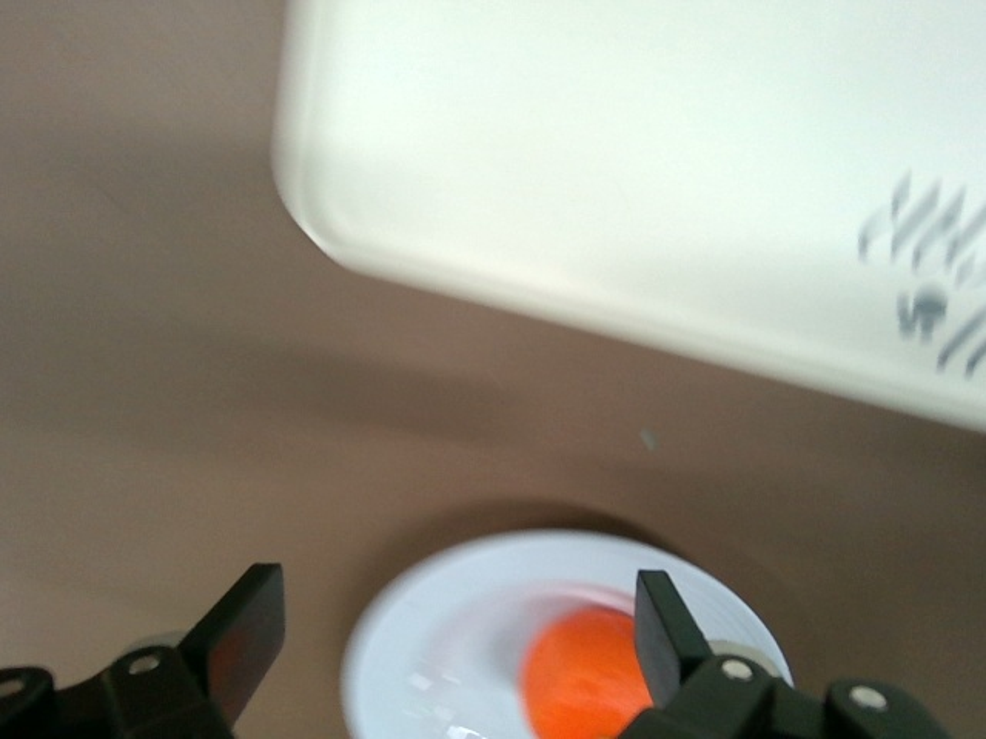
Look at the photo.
Q1. Distance of the plate at [418, 662] from the gripper fingertips? Give it in millimetres. Roughly is fine. Format: JSON
A1. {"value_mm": 173}

Q2. side-to-side offset of the orange at [576, 678] from fingertips
Give it in millimetres. Roughly is fine. Format: JSON Count right as positive.
A2. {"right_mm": 46}

Q3. Determine the axial distance between the fingertips and the orange at [576, 678]. Give it in millimetres. Roughly is fine. Format: JSON
A3. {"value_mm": 101}

Q4. Before grasping, in my camera's picture, do I need to go up or down to point straight at the orange at [576, 678]? Format: JSON
A4. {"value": "down"}

